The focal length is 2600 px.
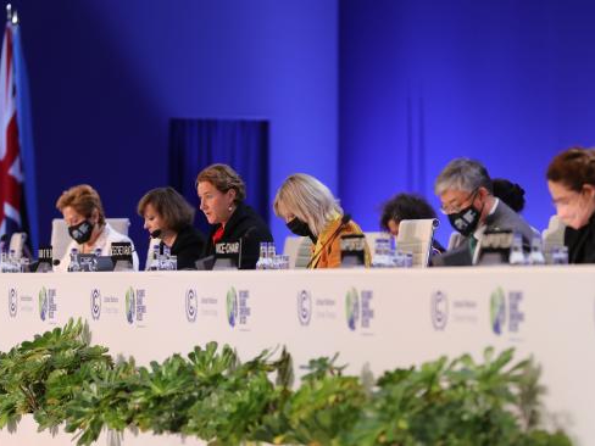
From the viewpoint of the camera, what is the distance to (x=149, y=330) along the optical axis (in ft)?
26.4

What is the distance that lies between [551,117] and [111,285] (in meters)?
8.26

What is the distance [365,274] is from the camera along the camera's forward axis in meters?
6.21

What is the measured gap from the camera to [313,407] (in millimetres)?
5975

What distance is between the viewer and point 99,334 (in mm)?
8704

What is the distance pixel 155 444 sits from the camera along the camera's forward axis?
7.44m

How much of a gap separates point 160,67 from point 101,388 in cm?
1233

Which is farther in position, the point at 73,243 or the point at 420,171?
the point at 420,171

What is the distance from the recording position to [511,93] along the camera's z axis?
56.3 ft

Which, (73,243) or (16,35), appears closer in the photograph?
(73,243)

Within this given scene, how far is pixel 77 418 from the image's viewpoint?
25.9 ft

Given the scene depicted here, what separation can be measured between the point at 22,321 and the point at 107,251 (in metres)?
2.53

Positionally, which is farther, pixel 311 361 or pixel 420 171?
pixel 420 171

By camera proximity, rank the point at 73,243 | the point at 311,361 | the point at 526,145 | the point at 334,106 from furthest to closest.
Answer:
the point at 334,106 → the point at 526,145 → the point at 73,243 → the point at 311,361

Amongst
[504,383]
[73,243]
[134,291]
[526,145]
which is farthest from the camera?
[526,145]

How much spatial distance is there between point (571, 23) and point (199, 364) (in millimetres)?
9429

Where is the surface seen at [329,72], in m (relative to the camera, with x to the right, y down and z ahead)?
(0.25, -1.17, 20.20)

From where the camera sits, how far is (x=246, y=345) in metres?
7.09

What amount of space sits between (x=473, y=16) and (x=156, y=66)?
3.24 metres

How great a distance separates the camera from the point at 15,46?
18461 mm

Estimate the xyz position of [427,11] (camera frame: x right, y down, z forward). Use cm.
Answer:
(92, -150, 1849)

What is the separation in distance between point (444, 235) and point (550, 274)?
42.2ft

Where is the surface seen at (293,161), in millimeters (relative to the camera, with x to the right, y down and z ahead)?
(-33, -476, 20097)
